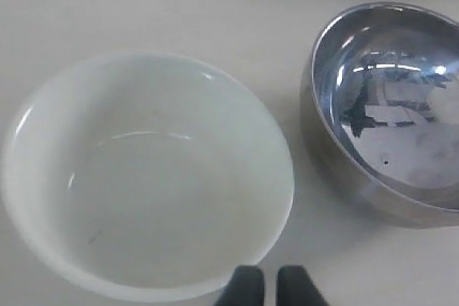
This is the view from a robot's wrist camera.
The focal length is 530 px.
Does a 24 centimeters opening suffice to grasp the white bowl across its width? (yes/no)
Answer: yes
Depth of the white bowl from the viewer?
Answer: 28.2 centimeters
